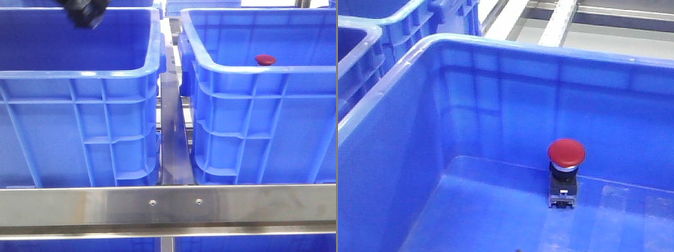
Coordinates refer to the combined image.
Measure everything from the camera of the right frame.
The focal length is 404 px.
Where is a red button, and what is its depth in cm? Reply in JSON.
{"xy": [566, 153], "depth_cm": 41.8}
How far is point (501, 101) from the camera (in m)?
0.45
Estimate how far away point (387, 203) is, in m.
0.39
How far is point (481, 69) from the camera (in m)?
0.43
